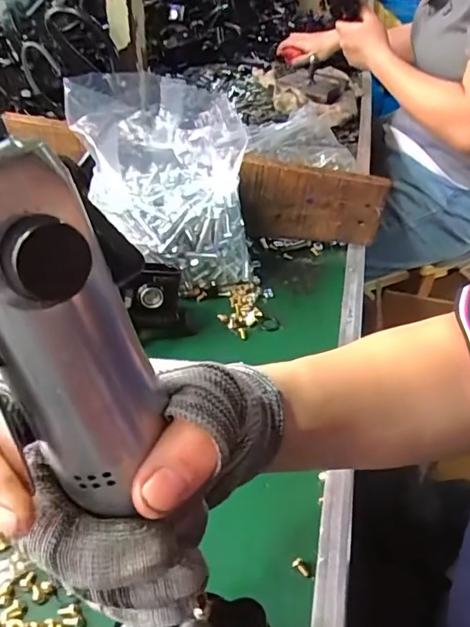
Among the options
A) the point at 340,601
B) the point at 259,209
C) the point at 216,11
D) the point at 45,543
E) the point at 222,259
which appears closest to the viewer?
the point at 45,543

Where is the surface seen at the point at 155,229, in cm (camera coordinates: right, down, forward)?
(-6.8, -7.2, 43.8)

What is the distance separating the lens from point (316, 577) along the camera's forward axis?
29.6 cm

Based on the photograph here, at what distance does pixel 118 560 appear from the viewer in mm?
148

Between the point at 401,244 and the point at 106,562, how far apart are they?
0.846 m

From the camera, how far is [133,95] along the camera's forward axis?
0.491 metres

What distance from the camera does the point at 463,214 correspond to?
2.875ft

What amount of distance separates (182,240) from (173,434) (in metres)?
0.317

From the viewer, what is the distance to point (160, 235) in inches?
17.26

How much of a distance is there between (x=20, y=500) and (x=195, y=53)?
1.077 meters

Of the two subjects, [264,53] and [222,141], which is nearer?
[222,141]

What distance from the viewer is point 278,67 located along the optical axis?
1069 mm

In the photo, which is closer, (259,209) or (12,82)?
(259,209)

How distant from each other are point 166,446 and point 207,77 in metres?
0.999

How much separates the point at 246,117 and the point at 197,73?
0.861ft

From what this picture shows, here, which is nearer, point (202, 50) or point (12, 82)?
point (12, 82)

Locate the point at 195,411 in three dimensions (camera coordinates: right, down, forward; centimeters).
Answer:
(-1.2, 2.9, 15.2)

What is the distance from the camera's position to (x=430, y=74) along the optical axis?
30.63 inches

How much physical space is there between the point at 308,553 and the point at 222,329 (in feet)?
0.681

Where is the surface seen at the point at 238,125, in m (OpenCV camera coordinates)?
(0.003, -0.177, 0.482)

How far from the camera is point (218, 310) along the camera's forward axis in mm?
491

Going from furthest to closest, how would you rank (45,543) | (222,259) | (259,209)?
(259,209) → (222,259) → (45,543)

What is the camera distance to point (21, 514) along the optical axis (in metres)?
0.135
